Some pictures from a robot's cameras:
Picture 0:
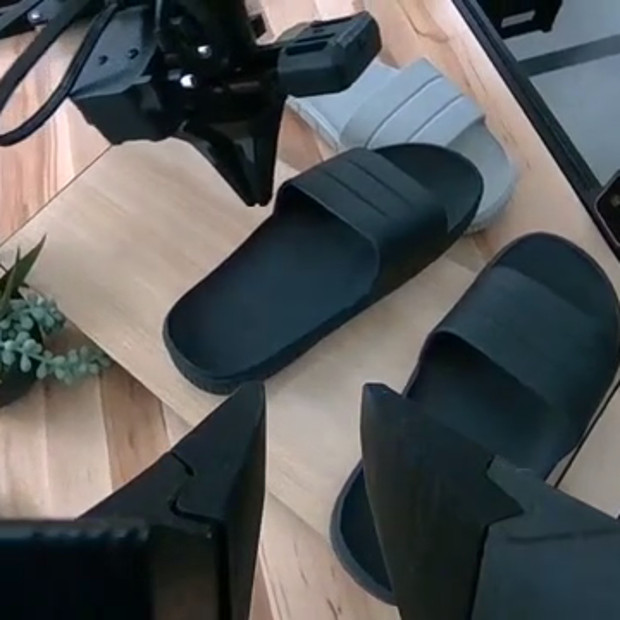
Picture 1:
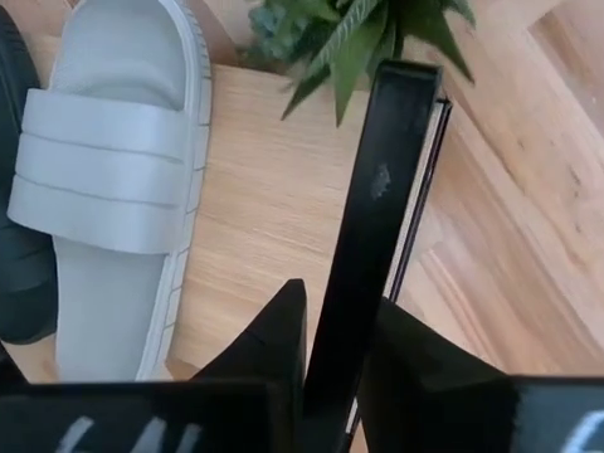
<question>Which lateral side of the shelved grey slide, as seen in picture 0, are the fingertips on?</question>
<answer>left</answer>
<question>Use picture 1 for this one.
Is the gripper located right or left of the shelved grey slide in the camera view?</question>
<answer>right</answer>
